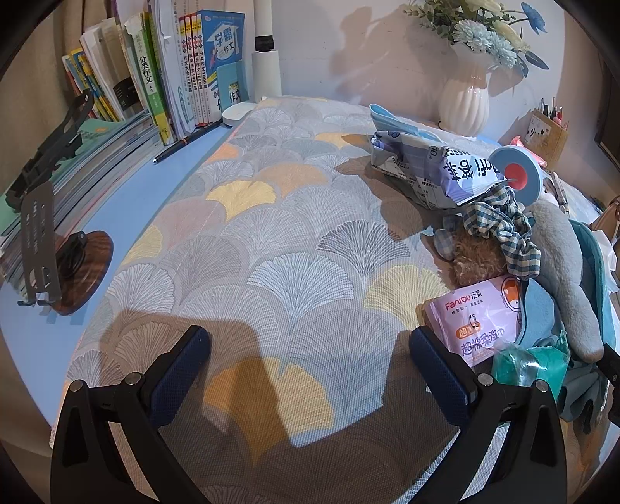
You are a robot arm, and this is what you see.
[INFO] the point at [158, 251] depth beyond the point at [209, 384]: 4.7 cm
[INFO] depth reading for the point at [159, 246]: 14.1 cm
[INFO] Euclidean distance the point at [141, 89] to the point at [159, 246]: 27.2 cm
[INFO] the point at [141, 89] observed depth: 20.7 cm
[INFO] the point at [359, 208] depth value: 16.5 cm
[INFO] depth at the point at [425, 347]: 8.8 cm
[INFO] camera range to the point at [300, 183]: 18.4 cm
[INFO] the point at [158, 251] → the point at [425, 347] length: 16.4 cm
